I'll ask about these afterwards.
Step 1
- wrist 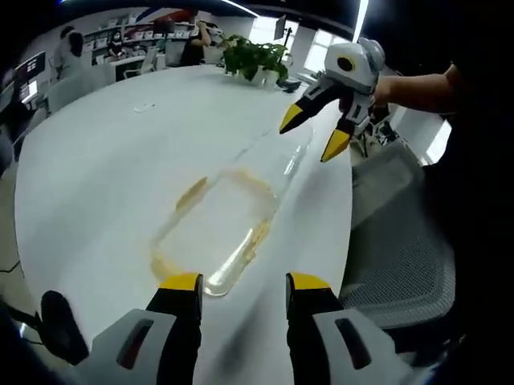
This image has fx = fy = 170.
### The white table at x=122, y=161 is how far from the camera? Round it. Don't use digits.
Twenty-four centimetres

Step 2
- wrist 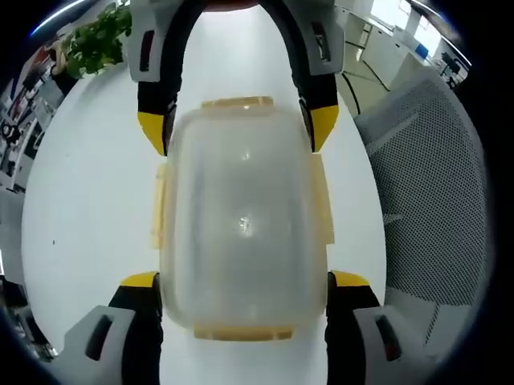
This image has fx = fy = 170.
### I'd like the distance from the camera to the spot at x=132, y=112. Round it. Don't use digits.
Twenty-three centimetres

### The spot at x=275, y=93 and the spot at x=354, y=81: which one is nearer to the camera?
The spot at x=275, y=93

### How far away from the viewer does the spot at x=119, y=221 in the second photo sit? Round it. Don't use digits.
Seventeen centimetres

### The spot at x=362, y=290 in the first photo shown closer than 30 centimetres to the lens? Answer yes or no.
Yes

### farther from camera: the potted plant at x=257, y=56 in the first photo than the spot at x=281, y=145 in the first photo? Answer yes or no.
Yes

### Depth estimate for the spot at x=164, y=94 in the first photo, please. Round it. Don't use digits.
Forty-eight centimetres

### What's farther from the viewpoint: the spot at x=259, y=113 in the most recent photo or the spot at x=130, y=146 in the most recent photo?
The spot at x=130, y=146 in the most recent photo

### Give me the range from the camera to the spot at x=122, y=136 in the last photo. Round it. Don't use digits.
Twenty-two centimetres

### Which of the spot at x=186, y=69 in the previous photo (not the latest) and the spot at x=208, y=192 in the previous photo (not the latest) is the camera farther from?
The spot at x=186, y=69 in the previous photo (not the latest)

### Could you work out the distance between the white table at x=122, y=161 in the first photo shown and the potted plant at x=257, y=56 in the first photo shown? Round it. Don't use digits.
Seventy-four centimetres

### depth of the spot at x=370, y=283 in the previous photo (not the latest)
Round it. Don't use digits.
Seventeen centimetres

